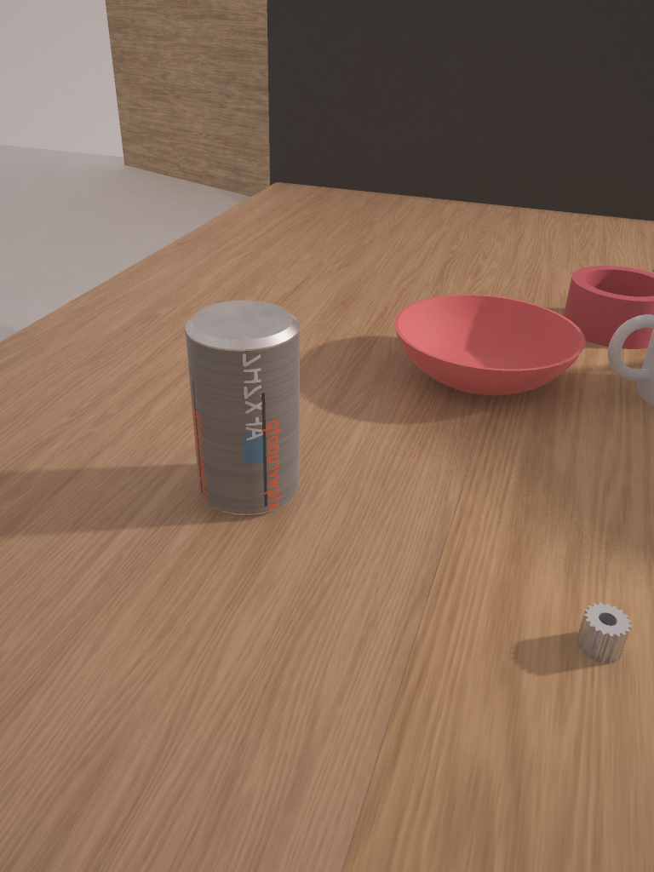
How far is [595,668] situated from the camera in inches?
14.25

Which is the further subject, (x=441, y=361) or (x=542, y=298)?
(x=542, y=298)

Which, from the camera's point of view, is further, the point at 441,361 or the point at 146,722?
the point at 441,361

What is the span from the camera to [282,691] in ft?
1.135

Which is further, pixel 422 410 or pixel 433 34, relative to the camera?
pixel 433 34

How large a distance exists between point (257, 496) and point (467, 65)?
2.861 feet

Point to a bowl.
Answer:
(488,342)

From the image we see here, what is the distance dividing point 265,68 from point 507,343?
3.948 meters

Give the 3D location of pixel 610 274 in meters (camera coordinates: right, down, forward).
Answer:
(0.289, -0.165, 0.739)

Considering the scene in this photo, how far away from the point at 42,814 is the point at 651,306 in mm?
620

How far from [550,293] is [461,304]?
0.617 feet

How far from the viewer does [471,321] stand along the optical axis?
675mm

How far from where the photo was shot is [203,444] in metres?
0.437

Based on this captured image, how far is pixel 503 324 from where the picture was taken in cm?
67.0

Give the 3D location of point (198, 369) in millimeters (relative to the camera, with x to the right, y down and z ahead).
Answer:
(-73, -38, 409)

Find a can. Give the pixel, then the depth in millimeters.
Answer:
[245,404], 411 millimeters

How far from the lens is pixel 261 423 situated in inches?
16.52

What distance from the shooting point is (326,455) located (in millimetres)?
520

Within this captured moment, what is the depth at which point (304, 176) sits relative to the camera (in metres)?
1.209
